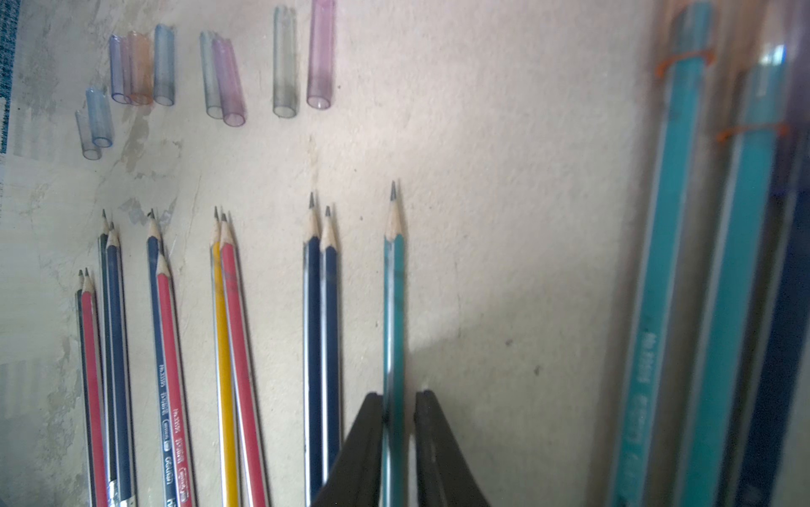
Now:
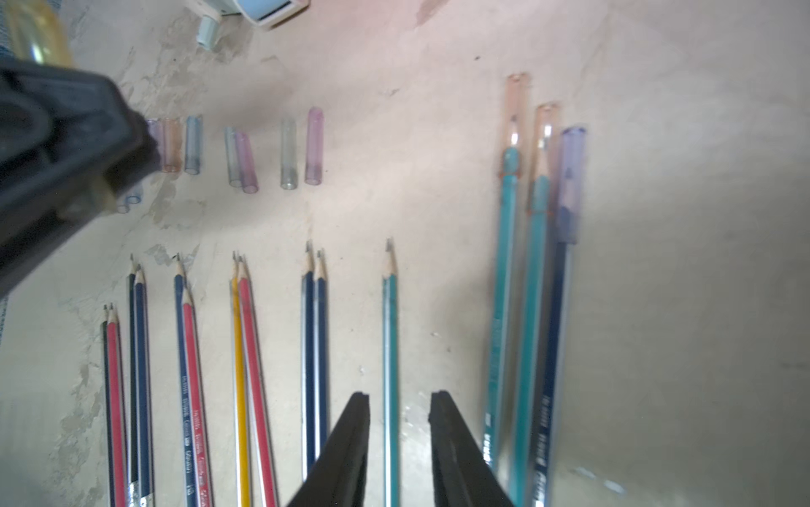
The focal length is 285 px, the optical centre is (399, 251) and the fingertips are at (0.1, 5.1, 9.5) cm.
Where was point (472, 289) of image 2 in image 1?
[582, 272]
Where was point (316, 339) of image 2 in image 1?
[323, 336]
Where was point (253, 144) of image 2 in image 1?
[239, 56]
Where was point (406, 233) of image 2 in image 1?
[465, 179]
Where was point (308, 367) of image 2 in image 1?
[312, 373]
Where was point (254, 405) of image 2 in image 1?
[242, 414]
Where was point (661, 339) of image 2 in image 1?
out of view
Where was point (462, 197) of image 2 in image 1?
[570, 114]
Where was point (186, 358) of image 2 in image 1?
[163, 344]
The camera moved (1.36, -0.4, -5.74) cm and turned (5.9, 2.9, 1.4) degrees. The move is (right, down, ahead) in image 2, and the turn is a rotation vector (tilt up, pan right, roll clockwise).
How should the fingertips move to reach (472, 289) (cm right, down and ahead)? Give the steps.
Match in image 1: (582, 272)
Lens distortion: small
With the camera's turn undone = (582, 272) rotated by (-5.9, -2.9, -1.4) degrees = (565, 296)
Disparity in x = 565 - 472 = 93 px
Pixels from centre = 565 - 399 = 166 px
Depth = (focal length * move right - pixels from centre * move ahead) / disparity = (285 * 1.36 - 166 * (-5.74)) / 93 = (387.6 - (-952.84)) / 93 = 1340.44 / 93 = 14.4 cm
Right of the camera = (x - centre x) * depth / focal length = (472 - 399) * 14.4 / 285 = 3.7 cm
Down from the camera = (y - centre y) * depth / focal length = (289 - 251) * 14.4 / 285 = 1.9 cm
Offset = (right, down, depth) - fingertips = (3.7, 1.9, 14.4) - (0.1, 5.1, 9.5) = (3.6, -3.2, 4.9) cm
Between the fingers? no
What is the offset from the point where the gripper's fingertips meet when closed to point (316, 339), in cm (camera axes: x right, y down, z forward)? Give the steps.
Match in image 1: (323, 336)
Lens distortion: small
With the camera's turn undone = (323, 336) rotated by (-5.9, -2.9, -1.4) degrees = (307, 373)
Disparity in y = 373 - 339 = 34 px
Pixels from centre = 373 - 251 = 122 px
Depth = (focal length * move down - pixels from centre * move ahead) / disparity = (285 * (-0.4) - 122 * (-5.74)) / 34 = (-114 - (-700.28)) / 34 = 586.28 / 34 = 17.2 cm
Right of the camera ≈ -5.0 cm
Down from the camera ≈ 5.0 cm
Offset = (right, down, depth) - fingertips = (-5.0, 5.0, 17.2) - (0.1, 5.1, 9.5) = (-5.1, -0.1, 7.7) cm
Between the fingers? no
